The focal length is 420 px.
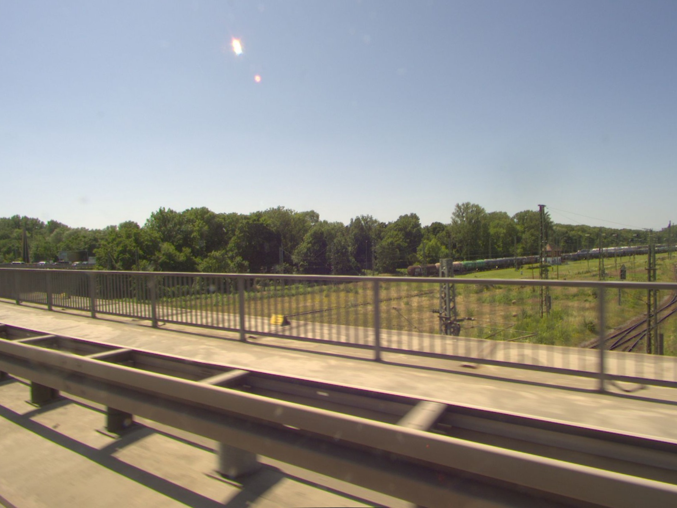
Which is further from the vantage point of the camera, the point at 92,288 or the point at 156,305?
the point at 92,288

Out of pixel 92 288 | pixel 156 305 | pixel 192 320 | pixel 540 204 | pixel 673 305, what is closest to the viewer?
pixel 156 305

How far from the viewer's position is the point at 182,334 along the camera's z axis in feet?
22.8

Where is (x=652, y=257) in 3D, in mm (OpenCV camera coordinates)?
(23060, 268, 30390)

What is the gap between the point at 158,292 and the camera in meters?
7.65

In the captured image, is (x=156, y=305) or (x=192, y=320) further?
(x=192, y=320)

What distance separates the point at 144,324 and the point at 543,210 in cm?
5301

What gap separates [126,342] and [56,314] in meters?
4.42

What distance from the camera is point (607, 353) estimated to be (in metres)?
37.0

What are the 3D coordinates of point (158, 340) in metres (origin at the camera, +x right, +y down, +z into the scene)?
(-2.86, 1.31, 6.58)

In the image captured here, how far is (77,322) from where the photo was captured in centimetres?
832

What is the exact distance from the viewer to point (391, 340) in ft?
143

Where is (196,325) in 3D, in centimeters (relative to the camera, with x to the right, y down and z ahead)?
(-238, 115, 695)

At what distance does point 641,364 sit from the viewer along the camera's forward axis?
3182 centimetres

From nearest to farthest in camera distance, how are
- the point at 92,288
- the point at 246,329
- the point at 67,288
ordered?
1. the point at 246,329
2. the point at 92,288
3. the point at 67,288

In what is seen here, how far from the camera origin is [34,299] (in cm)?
1115

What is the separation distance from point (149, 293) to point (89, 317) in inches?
85.4

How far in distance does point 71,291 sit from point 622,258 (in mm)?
52343

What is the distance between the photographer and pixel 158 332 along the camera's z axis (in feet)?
23.4

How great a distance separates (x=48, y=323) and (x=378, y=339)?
37.6m

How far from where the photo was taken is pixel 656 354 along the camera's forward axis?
98.8ft

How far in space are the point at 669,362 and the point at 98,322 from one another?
38.3 m

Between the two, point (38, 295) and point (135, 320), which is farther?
point (38, 295)
